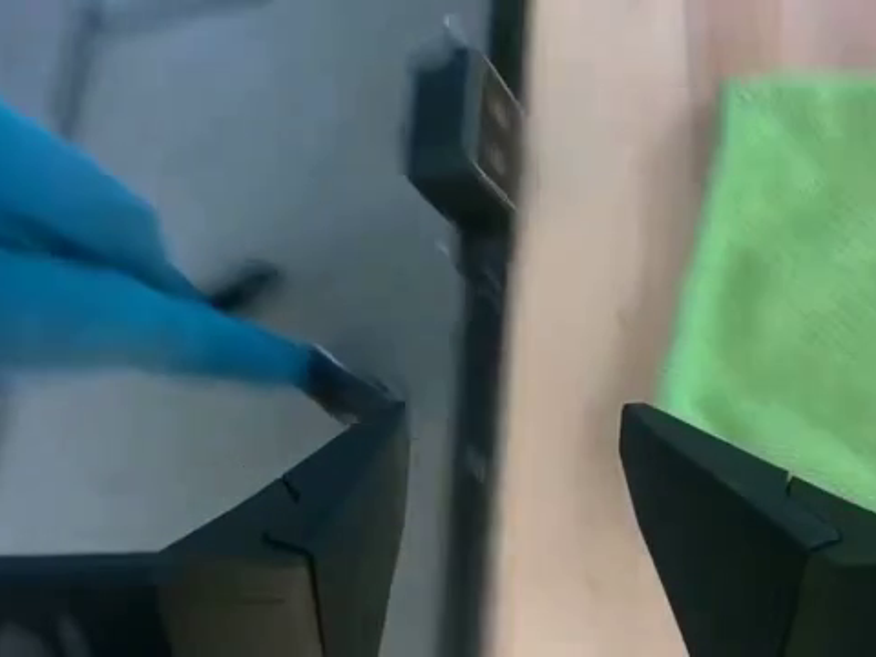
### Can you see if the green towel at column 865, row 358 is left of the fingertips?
no

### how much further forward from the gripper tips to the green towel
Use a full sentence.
The approach depth from the fingertips to the green towel is about 2.8 in.

